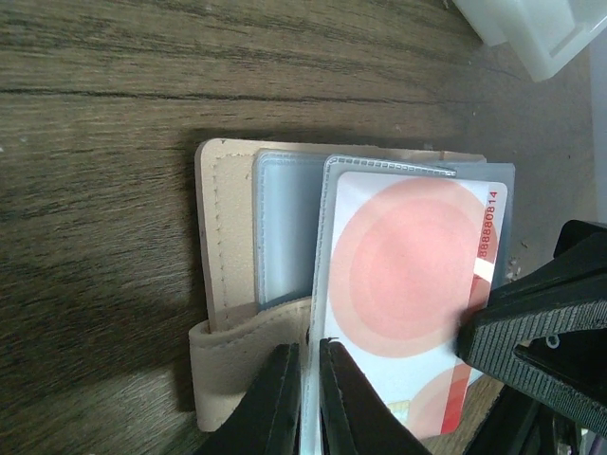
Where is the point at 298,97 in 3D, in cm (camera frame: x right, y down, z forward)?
(-0.3, -4.0, 11.0)

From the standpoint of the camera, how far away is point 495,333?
0.358 ft

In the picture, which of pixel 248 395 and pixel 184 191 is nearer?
pixel 248 395

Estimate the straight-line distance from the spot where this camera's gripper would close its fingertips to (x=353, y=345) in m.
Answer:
0.01

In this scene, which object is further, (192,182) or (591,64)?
(591,64)

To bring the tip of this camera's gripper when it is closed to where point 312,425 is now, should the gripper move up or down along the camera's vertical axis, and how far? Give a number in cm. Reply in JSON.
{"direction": "down", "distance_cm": 1.7}

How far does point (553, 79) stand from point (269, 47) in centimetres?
35.2

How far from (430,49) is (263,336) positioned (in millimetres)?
152

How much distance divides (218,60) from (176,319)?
63 mm

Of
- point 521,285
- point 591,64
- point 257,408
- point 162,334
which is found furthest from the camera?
point 591,64

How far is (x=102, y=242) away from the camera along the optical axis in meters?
0.07

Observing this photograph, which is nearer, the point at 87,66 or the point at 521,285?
the point at 87,66

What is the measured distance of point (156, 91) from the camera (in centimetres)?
8.0

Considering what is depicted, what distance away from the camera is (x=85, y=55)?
0.07 m

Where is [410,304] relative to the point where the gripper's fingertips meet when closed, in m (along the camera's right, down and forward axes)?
(0.029, -0.014, 0.011)

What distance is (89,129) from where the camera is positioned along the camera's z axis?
71 mm

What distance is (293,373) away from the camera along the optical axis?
77mm

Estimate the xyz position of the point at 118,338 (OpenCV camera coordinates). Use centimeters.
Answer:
(-3.8, 2.2, 7.4)

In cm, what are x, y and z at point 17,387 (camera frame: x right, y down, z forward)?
(-5.0, 2.7, 6.3)

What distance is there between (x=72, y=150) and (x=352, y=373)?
0.07m

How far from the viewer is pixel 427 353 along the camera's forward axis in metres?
0.11

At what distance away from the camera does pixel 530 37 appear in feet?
0.56

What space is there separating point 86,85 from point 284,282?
6.0cm

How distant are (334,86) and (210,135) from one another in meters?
0.05

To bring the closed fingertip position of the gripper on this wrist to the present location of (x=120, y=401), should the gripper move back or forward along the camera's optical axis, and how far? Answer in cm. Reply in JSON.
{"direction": "back", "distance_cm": 2.1}

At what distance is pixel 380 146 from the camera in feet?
0.46

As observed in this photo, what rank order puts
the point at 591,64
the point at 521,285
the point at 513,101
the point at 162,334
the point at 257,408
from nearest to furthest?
1. the point at 257,408
2. the point at 162,334
3. the point at 521,285
4. the point at 513,101
5. the point at 591,64
